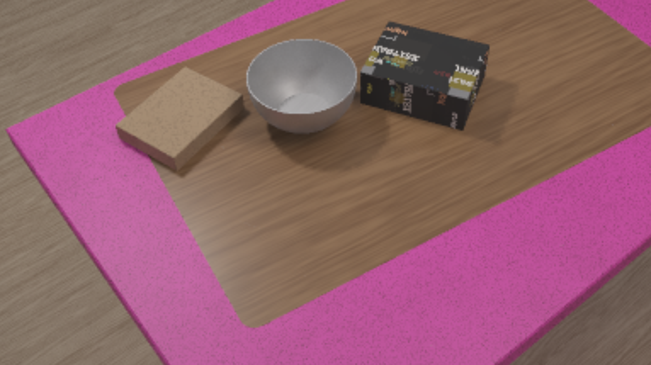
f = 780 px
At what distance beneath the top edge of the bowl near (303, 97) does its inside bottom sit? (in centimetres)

6

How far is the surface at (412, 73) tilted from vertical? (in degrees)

89

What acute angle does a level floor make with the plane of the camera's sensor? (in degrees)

39

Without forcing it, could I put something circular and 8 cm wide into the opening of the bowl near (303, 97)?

yes

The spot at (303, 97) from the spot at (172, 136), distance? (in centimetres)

17

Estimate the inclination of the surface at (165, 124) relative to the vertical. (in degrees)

90

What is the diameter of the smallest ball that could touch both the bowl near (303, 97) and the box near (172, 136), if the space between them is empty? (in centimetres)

2

